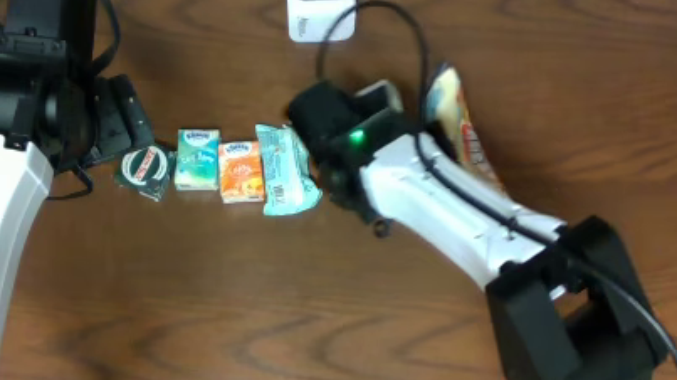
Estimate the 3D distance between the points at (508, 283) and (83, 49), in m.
0.34
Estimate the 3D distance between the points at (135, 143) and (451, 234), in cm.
28.6
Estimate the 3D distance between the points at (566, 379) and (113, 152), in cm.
39.6
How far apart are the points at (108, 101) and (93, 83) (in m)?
0.02
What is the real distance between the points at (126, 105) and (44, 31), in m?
0.15
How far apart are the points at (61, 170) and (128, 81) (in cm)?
10.0
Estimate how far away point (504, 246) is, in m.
0.52
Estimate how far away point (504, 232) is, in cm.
52.5
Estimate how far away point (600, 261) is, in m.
0.49
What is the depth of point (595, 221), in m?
0.50
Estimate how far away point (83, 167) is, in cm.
65.2
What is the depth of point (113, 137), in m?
0.65
